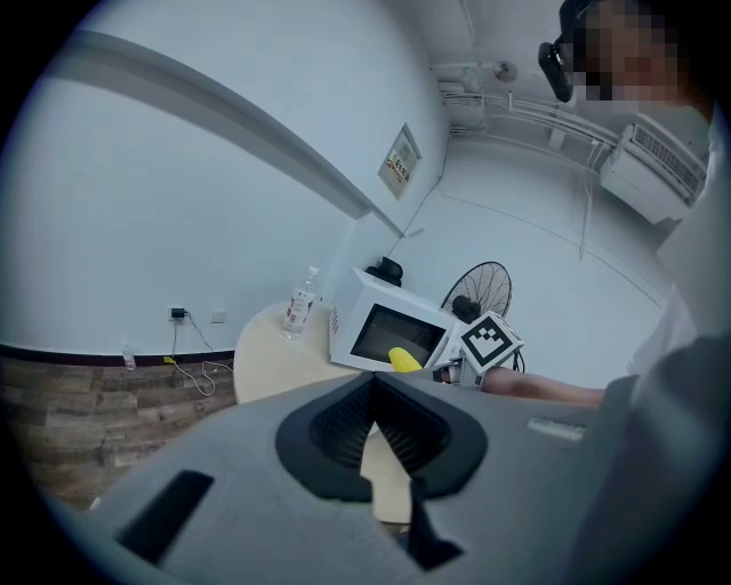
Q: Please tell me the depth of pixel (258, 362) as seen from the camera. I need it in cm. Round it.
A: 35 cm
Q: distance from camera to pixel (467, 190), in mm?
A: 1656 mm
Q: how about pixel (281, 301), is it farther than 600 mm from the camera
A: yes
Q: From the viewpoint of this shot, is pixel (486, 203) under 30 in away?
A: no
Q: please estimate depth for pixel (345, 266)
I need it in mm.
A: 1534 mm
